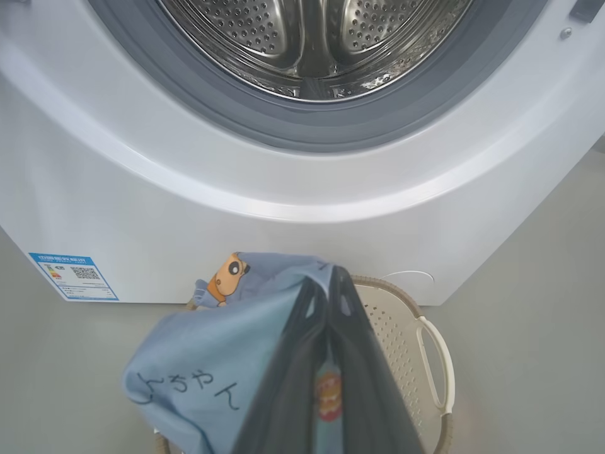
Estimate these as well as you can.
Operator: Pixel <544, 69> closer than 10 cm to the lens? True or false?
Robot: False
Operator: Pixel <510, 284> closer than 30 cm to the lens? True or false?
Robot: False
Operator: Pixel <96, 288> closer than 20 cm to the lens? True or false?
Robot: False
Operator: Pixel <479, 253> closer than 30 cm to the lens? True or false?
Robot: False
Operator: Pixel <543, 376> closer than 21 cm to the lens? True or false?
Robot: False
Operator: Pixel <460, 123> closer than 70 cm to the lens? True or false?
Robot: True
